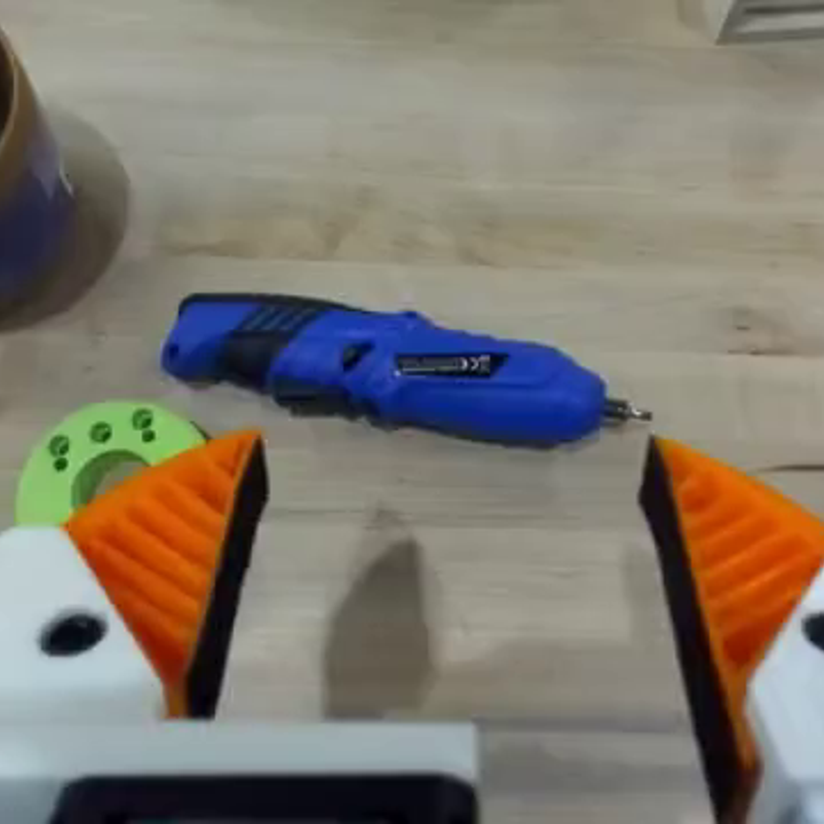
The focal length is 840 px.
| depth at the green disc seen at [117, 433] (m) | 0.392 |
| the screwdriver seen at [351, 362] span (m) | 0.226 |
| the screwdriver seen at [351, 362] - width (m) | 0.053 |
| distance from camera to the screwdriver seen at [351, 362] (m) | 0.379 |
